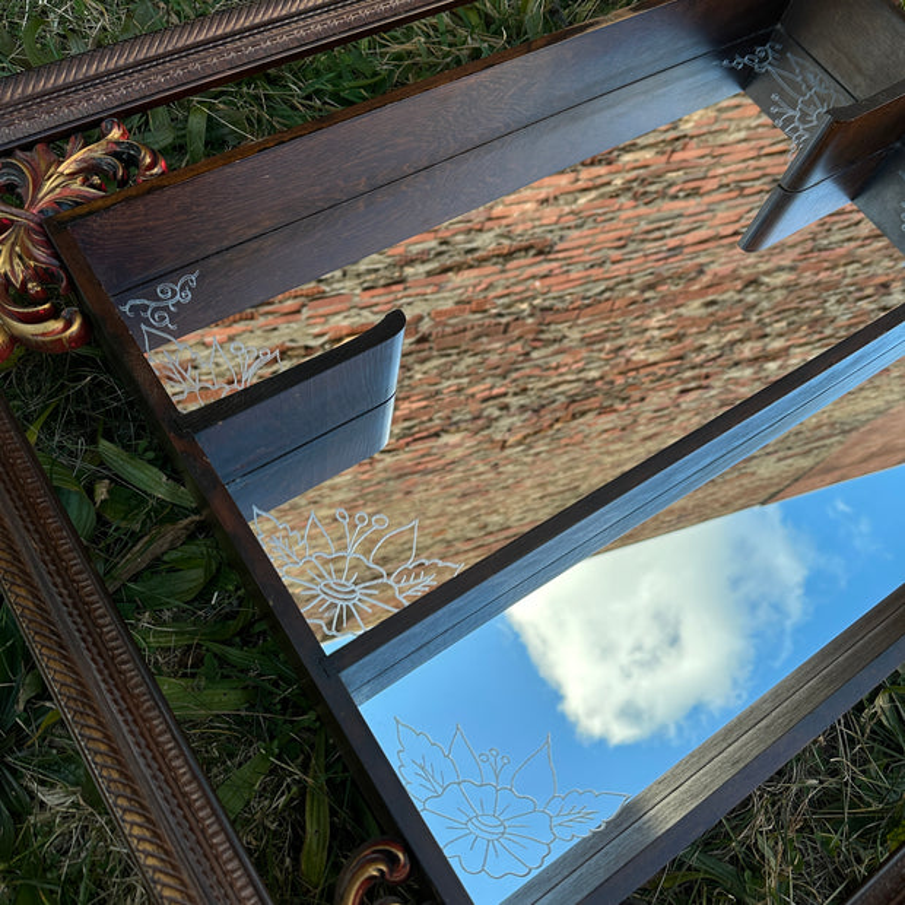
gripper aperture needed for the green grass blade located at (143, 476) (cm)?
2

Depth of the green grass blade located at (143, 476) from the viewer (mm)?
1155

